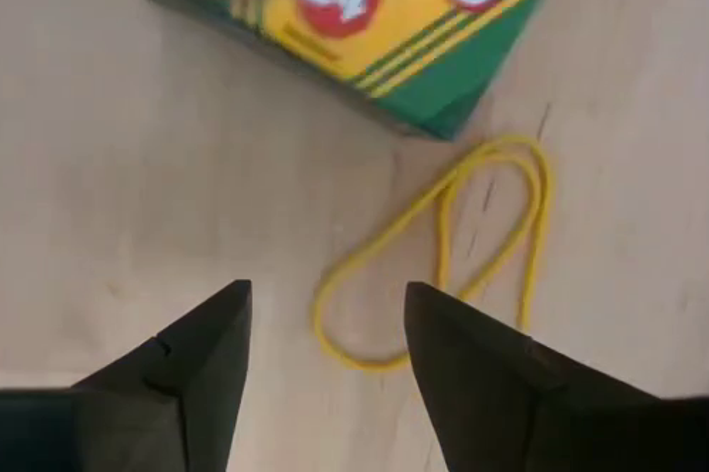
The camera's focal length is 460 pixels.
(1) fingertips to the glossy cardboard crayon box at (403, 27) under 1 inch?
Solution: nope
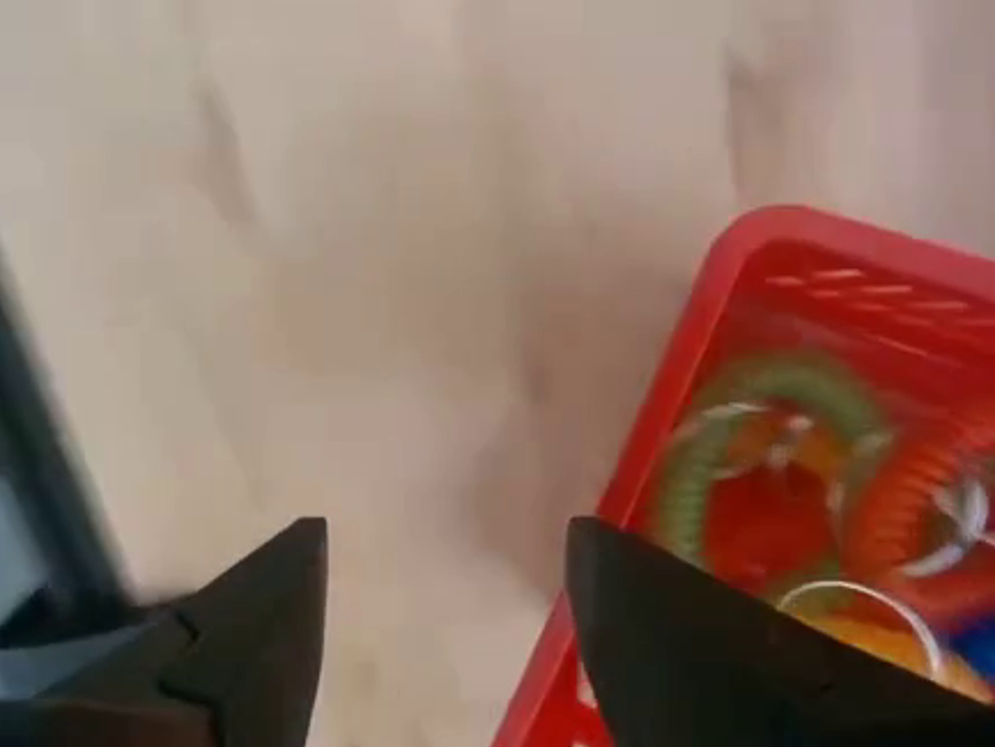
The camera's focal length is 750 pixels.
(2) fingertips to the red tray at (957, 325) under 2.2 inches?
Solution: nope
